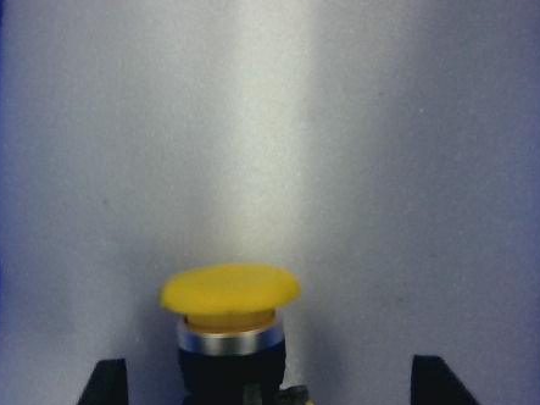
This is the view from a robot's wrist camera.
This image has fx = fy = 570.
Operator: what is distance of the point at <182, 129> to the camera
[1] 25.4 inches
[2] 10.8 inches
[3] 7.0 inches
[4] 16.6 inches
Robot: 3
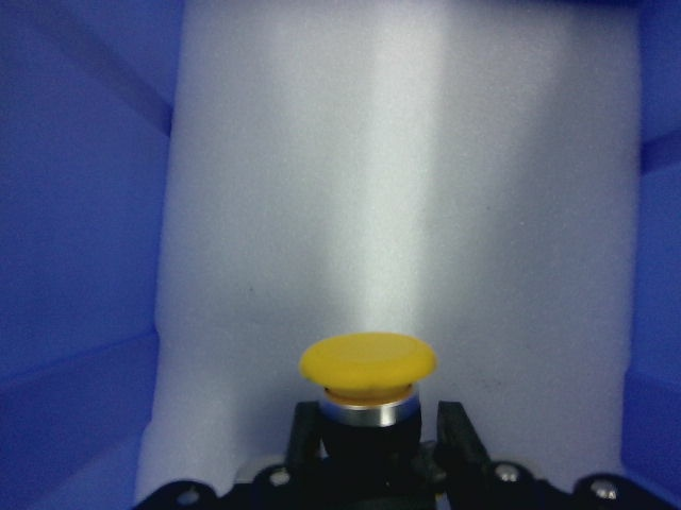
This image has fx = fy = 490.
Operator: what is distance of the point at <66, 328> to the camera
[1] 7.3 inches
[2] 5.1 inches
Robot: 2
